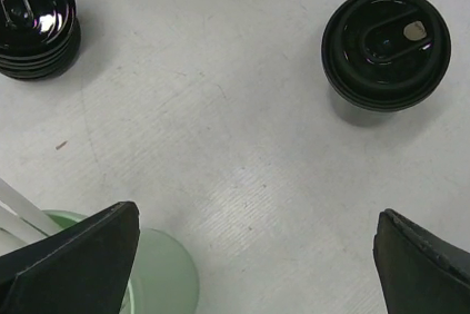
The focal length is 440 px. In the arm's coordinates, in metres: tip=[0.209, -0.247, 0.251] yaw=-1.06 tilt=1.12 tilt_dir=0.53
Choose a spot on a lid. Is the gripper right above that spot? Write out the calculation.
Lid: pixel (387, 38)
Where the gripper would land: (274, 249)
Gap right in the image ≈ 0.078 m
Gap up in the image ≈ 0.135 m
Image right, in the arm's axes = (cos(yaw), sin(yaw)) = (cos(-1.06), sin(-1.06)) = (0.489, -0.872)
Image up, in the arm's axes = (-sin(yaw), cos(yaw)) = (0.872, 0.489)
Move = gap right · image right + gap up · image up = 0.078 · (0.489, -0.872) + 0.135 · (0.872, 0.489) = (0.156, -0.002) m
Target = tip + move = (0.209, -0.247) + (0.156, -0.002) = (0.365, -0.249) m
Length of the move = √(0.156² + (-0.002)²) = 0.156 m
Lined up (within 0.02 m)? 0.156 ≥ 0.02, so no
